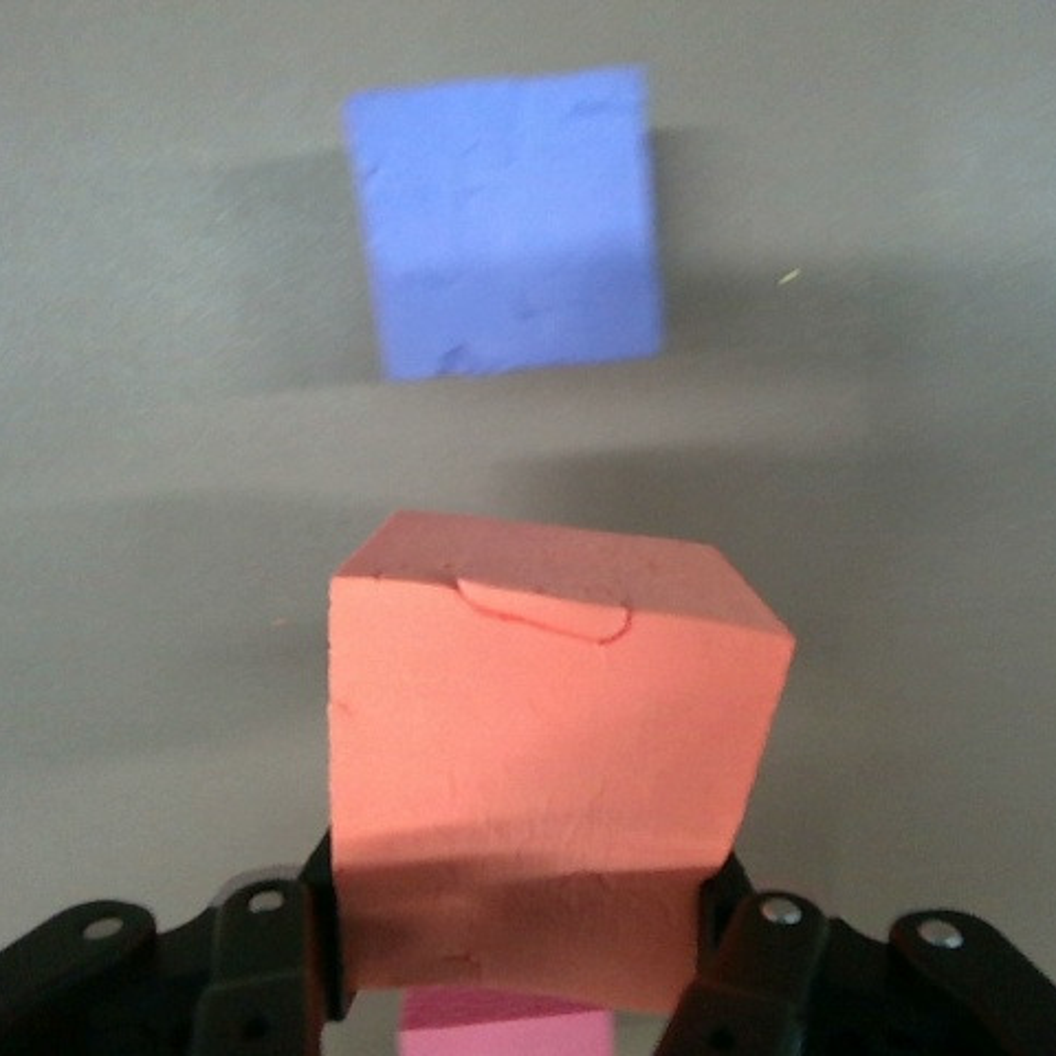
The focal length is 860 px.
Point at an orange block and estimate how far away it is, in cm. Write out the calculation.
Position in the image: (557, 694)
Edge pixels: (331, 745), (752, 778)
Size in the image = √((752 − 331)² + (778 − 745)²) = 422 px
Physical size ≈ 5.9 cm
Depth = focal length × physical size / size in the image = 860 × 5.9 / 422 = 12.0 cm
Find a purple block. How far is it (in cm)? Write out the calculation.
Position in the image: (502, 188)
Edge pixels: (492, 79), (519, 368)
Size in the image = √((519 − 492)² + (368 − 79)²) = 290 px
Physical size ≈ 5.9 cm
Depth = focal length × physical size / size in the image = 860 × 5.9 / 290 = 17.5 cm
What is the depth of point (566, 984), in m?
0.134
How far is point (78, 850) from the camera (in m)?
0.273
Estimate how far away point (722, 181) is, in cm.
23.7
